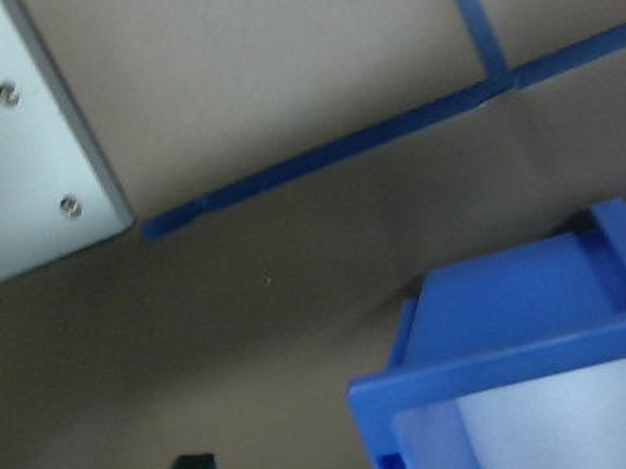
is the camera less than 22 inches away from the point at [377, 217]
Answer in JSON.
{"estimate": true}
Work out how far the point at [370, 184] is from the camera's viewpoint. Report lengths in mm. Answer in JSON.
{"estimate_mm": 350}
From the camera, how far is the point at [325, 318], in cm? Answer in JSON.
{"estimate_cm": 37.3}
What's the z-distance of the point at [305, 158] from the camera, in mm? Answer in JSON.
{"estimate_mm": 354}
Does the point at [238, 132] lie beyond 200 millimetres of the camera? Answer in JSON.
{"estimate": true}
